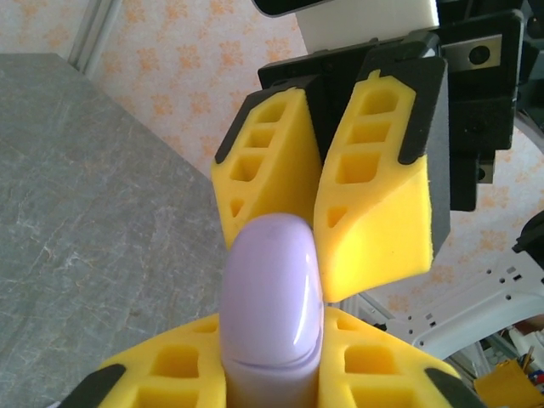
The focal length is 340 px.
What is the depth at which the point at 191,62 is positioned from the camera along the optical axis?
686 mm

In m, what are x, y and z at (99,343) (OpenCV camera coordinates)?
(-0.183, 0.151, 0.359)

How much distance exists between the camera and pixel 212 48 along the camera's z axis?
2.176 feet

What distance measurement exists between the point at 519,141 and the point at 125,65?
797 mm

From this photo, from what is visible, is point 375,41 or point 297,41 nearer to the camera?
point 375,41

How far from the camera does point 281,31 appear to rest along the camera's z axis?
0.62m

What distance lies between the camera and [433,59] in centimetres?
9.3

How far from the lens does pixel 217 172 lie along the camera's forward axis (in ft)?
0.36

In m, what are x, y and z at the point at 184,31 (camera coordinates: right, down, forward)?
(-0.168, -0.348, 0.665)

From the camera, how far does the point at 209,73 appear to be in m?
0.69

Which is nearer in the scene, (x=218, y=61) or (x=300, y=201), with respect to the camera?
(x=300, y=201)

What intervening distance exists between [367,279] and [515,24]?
0.306ft

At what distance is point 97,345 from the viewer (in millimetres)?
358

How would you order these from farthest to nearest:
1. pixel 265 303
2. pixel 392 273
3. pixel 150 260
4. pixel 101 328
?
pixel 150 260 → pixel 101 328 → pixel 392 273 → pixel 265 303

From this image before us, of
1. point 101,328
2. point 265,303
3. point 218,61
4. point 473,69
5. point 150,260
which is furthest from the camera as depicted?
point 218,61

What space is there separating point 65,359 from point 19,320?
0.06m

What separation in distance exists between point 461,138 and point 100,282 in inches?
16.37

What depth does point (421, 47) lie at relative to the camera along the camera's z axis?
3.87 inches

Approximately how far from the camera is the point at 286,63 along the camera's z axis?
135 mm

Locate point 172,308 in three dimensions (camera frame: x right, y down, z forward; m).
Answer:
(-0.127, 0.140, 0.446)

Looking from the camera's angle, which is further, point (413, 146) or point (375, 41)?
point (375, 41)

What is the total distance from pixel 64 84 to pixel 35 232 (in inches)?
14.43

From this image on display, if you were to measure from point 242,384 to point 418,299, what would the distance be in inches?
32.03
